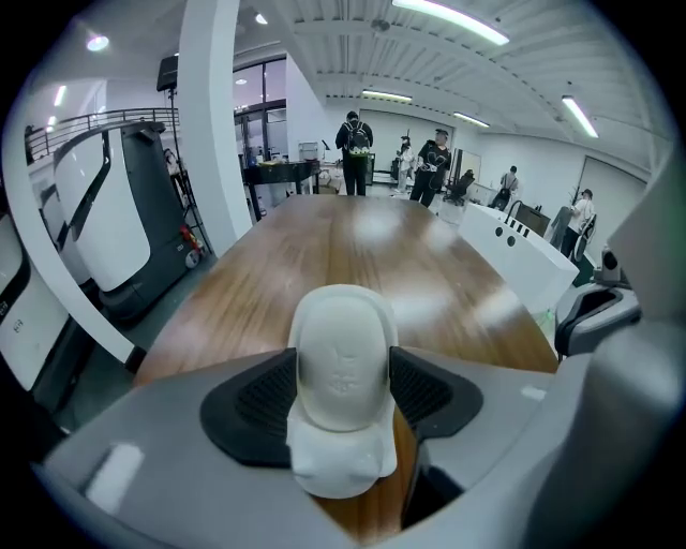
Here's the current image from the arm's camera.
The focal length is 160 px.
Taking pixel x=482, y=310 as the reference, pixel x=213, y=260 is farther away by 80.8 centimeters.
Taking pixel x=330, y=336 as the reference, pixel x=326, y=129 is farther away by 404.3 centimeters.
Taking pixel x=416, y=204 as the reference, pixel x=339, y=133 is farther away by 148.5 centimeters.
